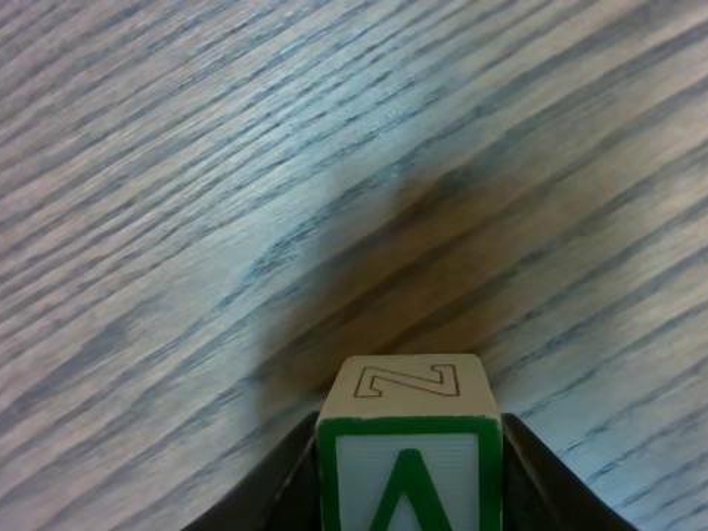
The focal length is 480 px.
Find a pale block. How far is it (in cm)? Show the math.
Pixel: (409, 429)
Opposite edges: (317, 442), (500, 442)
Apparent size = 500 − 317 = 183 px
Physical size ≈ 2.9 cm
Depth = focal length × physical size / apparent size = 480 × 2.9 / 183 = 7.6 cm
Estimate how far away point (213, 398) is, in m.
0.108
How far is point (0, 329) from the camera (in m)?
0.107
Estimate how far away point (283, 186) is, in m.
0.102
